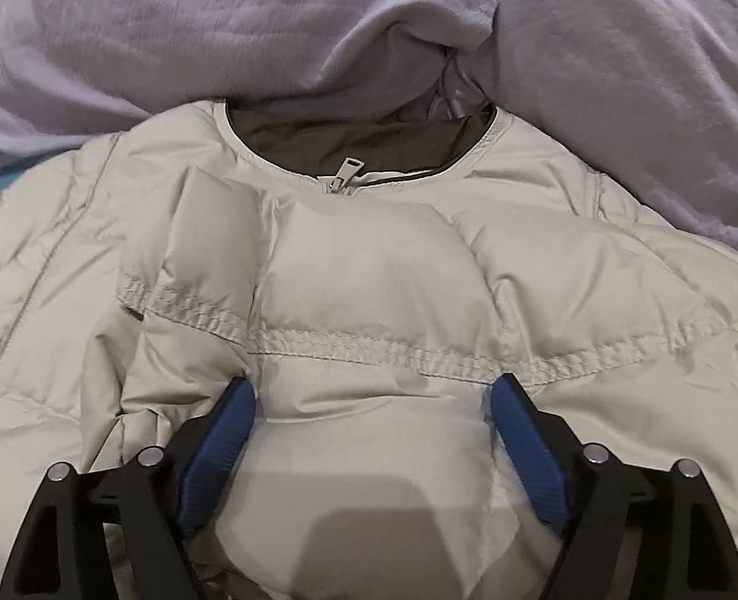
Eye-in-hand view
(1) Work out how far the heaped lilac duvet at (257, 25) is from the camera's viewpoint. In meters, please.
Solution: 0.178
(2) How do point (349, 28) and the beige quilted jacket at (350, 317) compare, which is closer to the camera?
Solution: beige quilted jacket at (350, 317)
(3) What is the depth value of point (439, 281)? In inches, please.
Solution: 4.8
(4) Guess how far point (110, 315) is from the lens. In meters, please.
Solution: 0.094
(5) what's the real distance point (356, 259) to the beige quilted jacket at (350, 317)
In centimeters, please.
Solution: 2.1
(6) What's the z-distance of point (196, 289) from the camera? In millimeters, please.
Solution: 102
